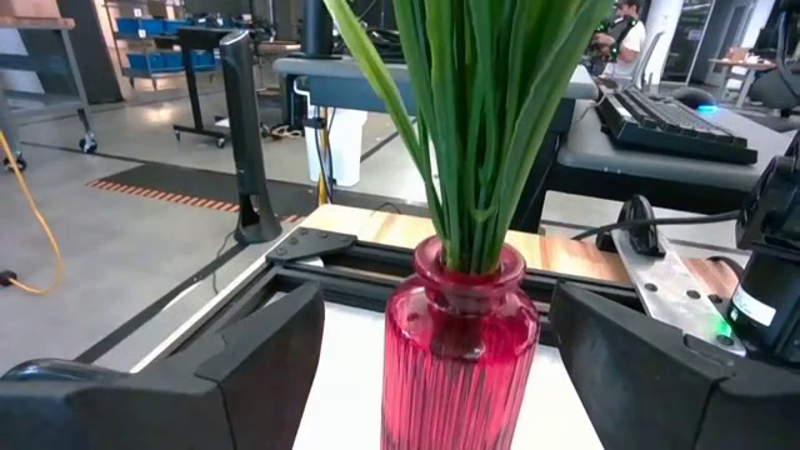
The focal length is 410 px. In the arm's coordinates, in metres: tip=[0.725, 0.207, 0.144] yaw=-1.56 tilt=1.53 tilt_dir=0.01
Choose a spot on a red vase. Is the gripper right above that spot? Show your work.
Red vase: at (463, 318)
Spot straight below the gripper: (441, 299)
Gap right in the picture ≈ 0.008 m
Gap up in the picture ≈ 0.005 m (measured in the arm's xy plane; from this camera angle, the point appears below the landing spot)
Picture right, in the arm's axes = (cos(yaw), sin(yaw)) = (cos(-1.56), sin(-1.56)) = (0.011, -1.000)
Picture up, in the arm's axes = (-sin(yaw), cos(yaw)) = (1.000, 0.011)
Move = gap right × picture right + gap up × picture up = 0.008 × (0.011, -1.000) + 0.005 × (1.000, 0.011) = (0.005, -0.008) m
Target = tip + move = (0.725, 0.207) + (0.005, -0.008) = (0.730, 0.199) m
Length of the move = √(0.005² + (-0.008)²) = 0.009 m
Lined up (within 0.02 m)? 0.009 < 0.02, so yes
